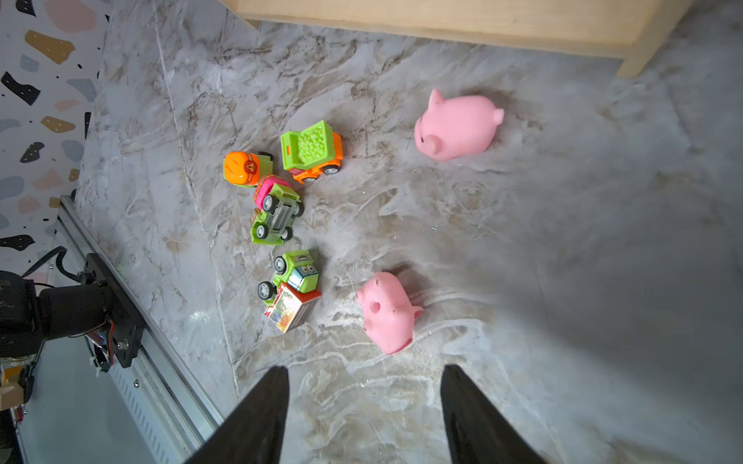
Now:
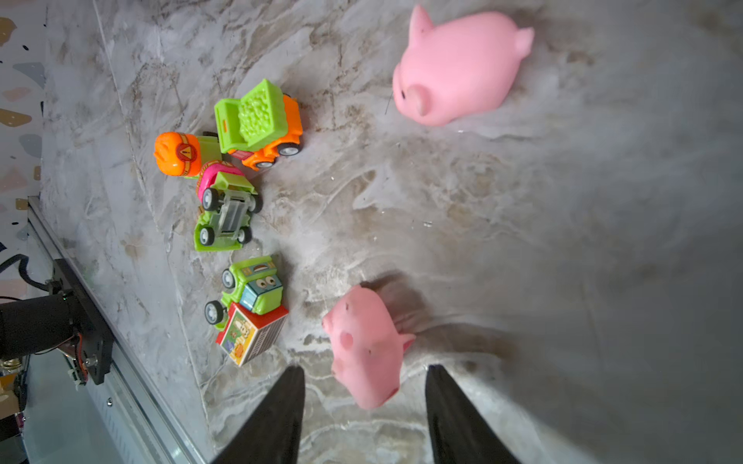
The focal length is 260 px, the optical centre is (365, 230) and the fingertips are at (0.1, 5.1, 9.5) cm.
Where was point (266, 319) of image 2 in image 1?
[306, 297]
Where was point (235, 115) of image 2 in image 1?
[296, 143]
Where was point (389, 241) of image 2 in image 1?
[405, 239]
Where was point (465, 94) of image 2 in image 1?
[463, 143]
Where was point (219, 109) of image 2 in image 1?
[284, 137]
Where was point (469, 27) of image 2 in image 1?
[466, 103]
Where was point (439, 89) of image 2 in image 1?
[446, 139]
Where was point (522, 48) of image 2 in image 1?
[497, 120]
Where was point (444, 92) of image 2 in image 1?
[450, 140]
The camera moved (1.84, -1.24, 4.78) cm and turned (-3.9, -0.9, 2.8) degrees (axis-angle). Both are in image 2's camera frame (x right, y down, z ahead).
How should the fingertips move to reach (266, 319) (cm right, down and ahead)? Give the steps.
Match in image 1: (306, 297)
Lens distortion: small
Corrected for the turn = (306, 297) rotated by (3.9, 0.9, -2.8) degrees = (314, 281)
Parallax in x = 314 - 266 = 48 px
Pixels from centre = 314 - 365 = -51 px
Depth = (focal length * move right - pixels from centre * move ahead) / parallax = (260 * 1.84 - (-51) * 4.78) / 48 = (478.4 - (-243.78)) / 48 = 722.18 / 48 = 15.0 cm
Right of the camera ≈ -5.8 cm
Down from the camera ≈ 4.8 cm
Offset = (right, down, depth) - fingertips = (-5.8, 4.8, 15.0) - (0.1, 5.1, 9.5) = (-5.9, -0.3, 5.5) cm
Between the fingers? no
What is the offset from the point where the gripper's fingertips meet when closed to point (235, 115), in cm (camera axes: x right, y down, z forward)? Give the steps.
Match in image 1: (296, 143)
Lens distortion: small
Corrected for the turn = (296, 143) rotated by (3.9, 0.9, -2.8) degrees = (294, 127)
Parallax in x = 294 - 235 = 59 px
Pixels from centre = 294 - 365 = -71 px
Depth = (focal length * move right - pixels from centre * move ahead) / parallax = (260 * 1.84 - (-71) * 4.78) / 59 = (478.4 - (-339.38)) / 59 = 817.78 / 59 = 13.9 cm
Right of the camera ≈ -7.0 cm
Down from the camera ≈ -5.7 cm
Offset = (right, down, depth) - fingertips = (-7.0, -5.7, 13.9) - (0.1, 5.1, 9.5) = (-7.1, -10.8, 4.4) cm
Between the fingers? no
